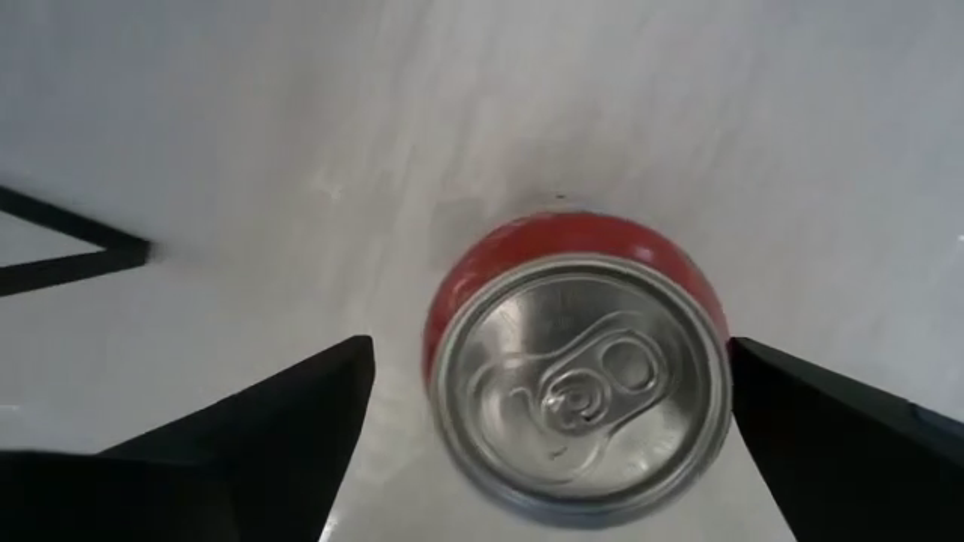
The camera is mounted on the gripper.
claw alignment to the red can at 577,395: right 0.9 centimetres and down 0.2 centimetres
